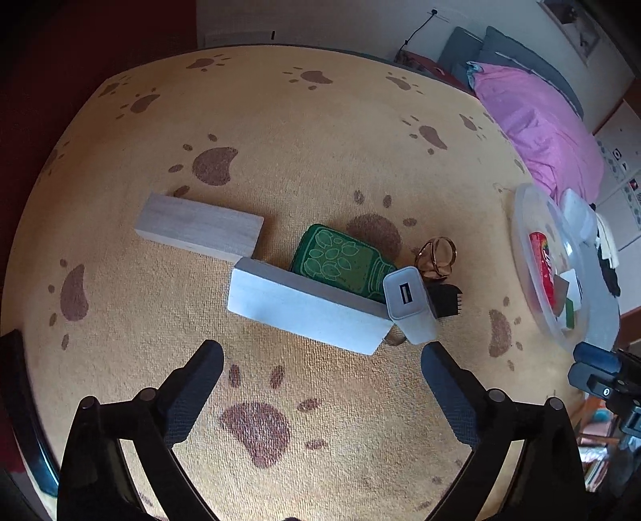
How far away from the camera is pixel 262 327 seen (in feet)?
0.47

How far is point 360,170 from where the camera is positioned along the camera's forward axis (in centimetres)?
20.0

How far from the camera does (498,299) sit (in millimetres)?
189

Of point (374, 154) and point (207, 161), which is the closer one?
point (207, 161)

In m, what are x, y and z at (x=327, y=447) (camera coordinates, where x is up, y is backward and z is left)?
(-0.108, -0.125, -0.004)

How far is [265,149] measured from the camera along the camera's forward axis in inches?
7.38

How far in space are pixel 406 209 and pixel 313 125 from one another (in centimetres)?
11.9

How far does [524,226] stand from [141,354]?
34.4 cm

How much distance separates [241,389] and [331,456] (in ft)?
0.23

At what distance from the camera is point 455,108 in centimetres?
31.0

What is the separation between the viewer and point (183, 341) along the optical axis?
0.423 feet

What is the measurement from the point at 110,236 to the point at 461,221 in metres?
0.31

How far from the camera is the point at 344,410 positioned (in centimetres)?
13.5

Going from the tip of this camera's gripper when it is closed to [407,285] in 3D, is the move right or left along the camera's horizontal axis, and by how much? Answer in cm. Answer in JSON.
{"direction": "right", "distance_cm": 4.5}

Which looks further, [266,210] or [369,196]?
[369,196]

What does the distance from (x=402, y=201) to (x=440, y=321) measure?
103 mm

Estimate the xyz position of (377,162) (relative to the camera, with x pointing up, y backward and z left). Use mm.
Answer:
(100, -208, -52)

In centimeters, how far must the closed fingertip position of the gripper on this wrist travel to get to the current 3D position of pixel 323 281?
3.1

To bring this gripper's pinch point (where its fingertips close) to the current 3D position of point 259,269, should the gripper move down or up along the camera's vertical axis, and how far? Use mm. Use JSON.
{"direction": "up", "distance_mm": 36}

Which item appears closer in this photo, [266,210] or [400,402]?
[400,402]

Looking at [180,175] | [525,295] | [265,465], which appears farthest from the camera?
[525,295]

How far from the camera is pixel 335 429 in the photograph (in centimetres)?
13.0

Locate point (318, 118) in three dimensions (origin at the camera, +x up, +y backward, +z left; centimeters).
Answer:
(15.5, -21.4, 0.3)

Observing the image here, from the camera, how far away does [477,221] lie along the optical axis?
0.21 metres

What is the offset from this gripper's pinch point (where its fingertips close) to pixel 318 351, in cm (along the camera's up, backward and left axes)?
(-1.3, -1.4, 0.1)

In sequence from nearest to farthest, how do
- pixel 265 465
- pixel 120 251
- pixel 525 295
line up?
pixel 265 465 → pixel 120 251 → pixel 525 295

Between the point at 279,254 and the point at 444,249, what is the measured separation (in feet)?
0.39
